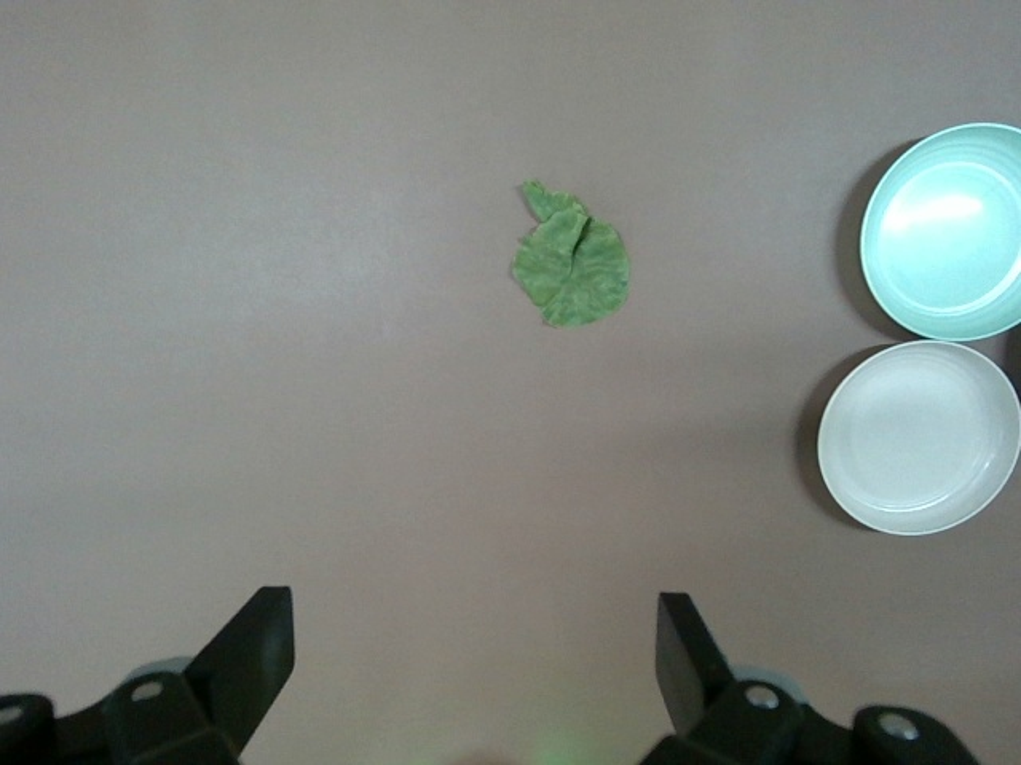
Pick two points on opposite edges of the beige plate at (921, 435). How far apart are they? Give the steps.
True span ≈ 19.8 cm
Edges: (918, 341), (918, 534)
Apparent span = 534 - 341 = 193 px
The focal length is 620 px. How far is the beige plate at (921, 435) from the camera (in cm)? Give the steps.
Depth = focal length · true span / apparent span = 620 · 19.8 / 193 = 63.6 cm
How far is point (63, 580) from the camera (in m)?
0.675
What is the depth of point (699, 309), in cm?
61.3
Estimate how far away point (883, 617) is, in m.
0.661
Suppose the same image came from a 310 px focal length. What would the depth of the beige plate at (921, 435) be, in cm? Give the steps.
Depth = focal length · true span / apparent span = 310 · 19.8 / 193 = 31.8 cm
